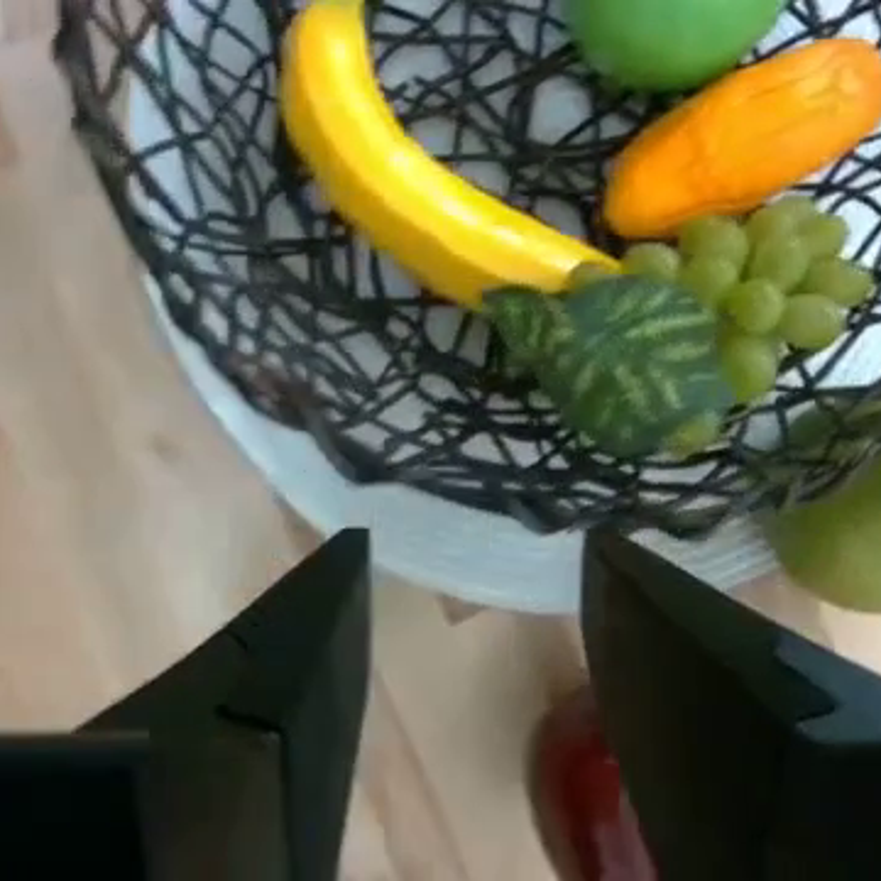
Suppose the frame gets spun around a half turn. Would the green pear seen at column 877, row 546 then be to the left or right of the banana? left
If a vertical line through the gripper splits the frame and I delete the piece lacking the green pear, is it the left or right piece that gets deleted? left
